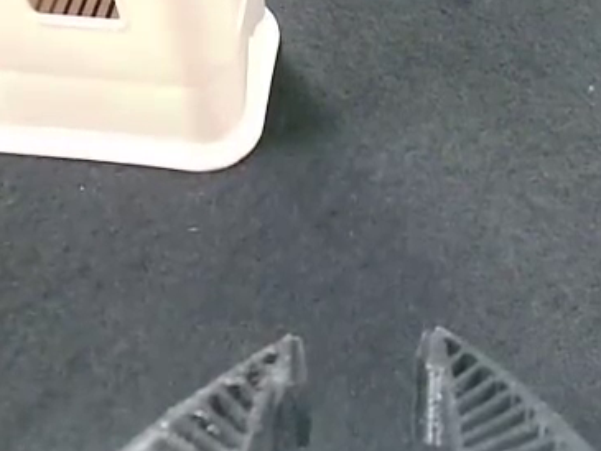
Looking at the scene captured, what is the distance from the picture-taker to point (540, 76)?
0.763 feet

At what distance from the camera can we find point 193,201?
21.9 cm

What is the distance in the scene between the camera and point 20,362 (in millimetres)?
205

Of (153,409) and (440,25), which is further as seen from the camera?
(440,25)

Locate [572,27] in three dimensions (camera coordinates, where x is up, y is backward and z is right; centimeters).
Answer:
(6.5, -24.1, 8.9)

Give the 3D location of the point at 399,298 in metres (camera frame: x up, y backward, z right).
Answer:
(-0.020, -0.202, 0.027)

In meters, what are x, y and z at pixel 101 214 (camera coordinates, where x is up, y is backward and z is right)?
(0.003, -0.219, -0.057)

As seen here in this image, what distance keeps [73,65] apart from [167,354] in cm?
8.5

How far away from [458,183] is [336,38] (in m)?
0.07

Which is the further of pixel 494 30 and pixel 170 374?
pixel 494 30

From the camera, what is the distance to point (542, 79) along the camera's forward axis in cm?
23.2

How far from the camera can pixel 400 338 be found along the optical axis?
0.658ft

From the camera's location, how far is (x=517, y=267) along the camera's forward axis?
204mm

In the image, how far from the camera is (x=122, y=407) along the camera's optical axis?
0.648ft

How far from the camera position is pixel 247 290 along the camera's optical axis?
205mm

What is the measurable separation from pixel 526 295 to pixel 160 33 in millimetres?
120

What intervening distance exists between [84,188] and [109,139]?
0.066 feet

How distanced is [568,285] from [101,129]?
146 mm

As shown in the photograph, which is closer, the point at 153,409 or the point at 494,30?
the point at 153,409

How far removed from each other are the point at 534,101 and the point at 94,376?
0.496 feet

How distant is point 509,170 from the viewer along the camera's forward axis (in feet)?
0.71
